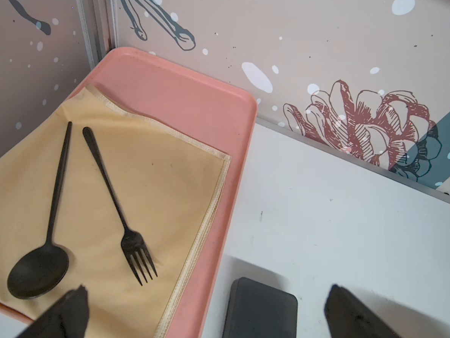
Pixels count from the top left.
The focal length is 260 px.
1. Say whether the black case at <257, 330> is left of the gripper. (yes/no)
no
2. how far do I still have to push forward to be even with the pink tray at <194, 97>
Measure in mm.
361
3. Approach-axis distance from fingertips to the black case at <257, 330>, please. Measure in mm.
88
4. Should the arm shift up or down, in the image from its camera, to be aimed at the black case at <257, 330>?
down
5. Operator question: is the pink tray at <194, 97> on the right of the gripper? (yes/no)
no
